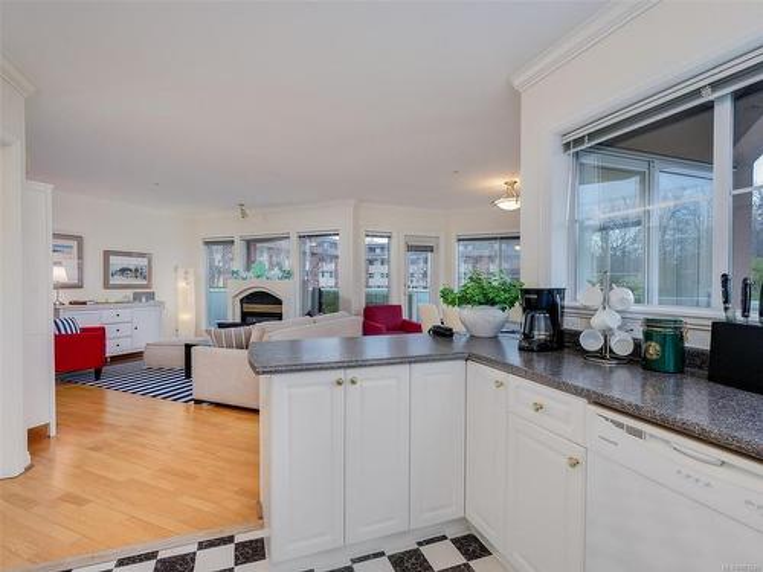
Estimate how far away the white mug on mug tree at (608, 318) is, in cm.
174.9
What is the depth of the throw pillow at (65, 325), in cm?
473.0
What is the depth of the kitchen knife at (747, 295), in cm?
136.7
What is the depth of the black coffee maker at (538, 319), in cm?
205.5
